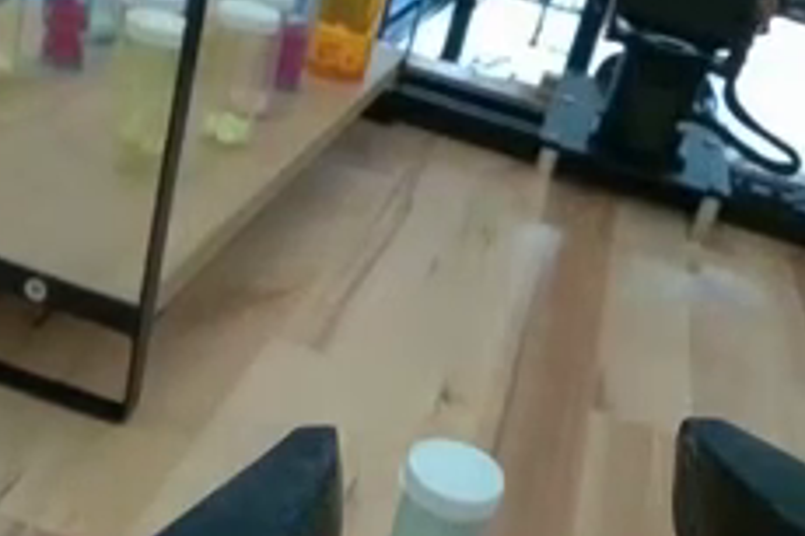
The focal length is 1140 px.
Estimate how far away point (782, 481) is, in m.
0.09
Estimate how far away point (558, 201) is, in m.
0.70
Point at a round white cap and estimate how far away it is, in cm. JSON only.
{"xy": [449, 478], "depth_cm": 30.0}
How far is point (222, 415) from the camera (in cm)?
40.9
